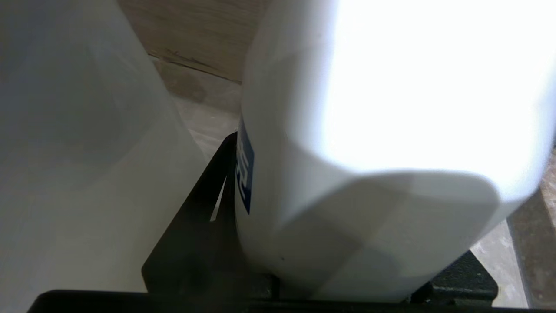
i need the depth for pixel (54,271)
0.210 m
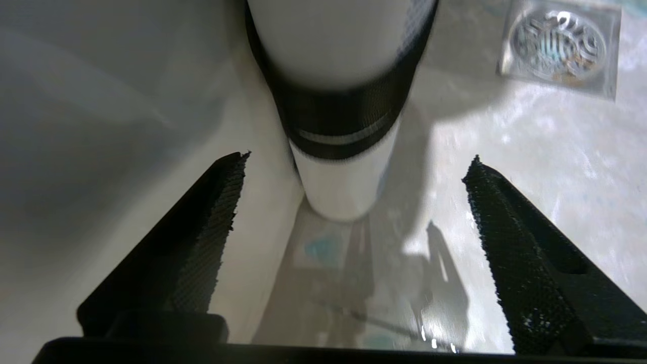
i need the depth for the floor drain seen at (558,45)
0.283 m
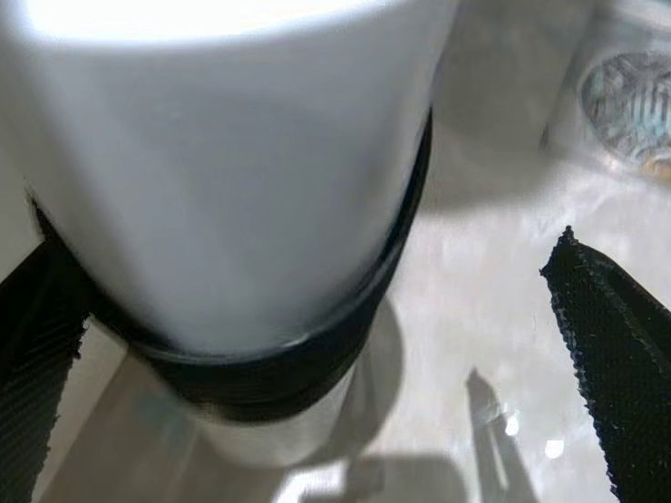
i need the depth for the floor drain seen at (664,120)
0.302 m
